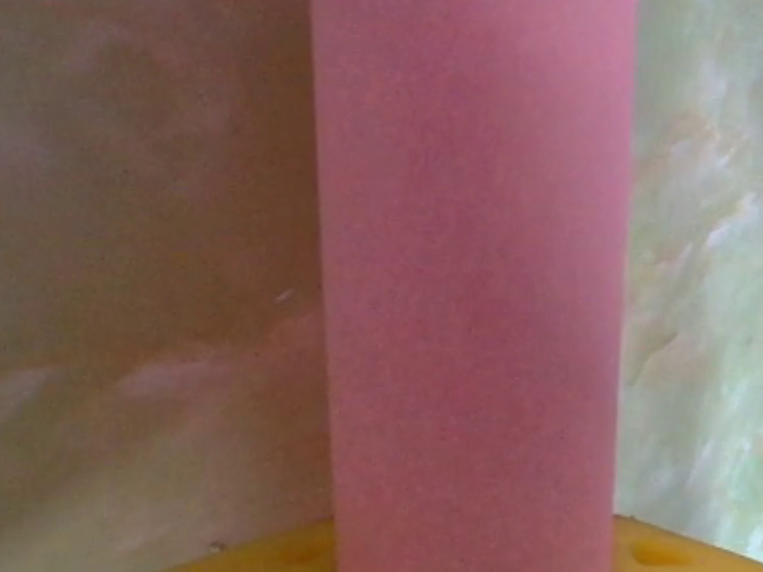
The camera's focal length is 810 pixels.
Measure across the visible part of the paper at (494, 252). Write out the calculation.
Physical size ≈ 2.0 cm
Edge pixels: (323, 252), (624, 252)
Size in pixels = 624 - 323 = 301 px
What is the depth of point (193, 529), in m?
0.115
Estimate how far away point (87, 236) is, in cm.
9.3
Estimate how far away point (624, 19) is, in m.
0.051
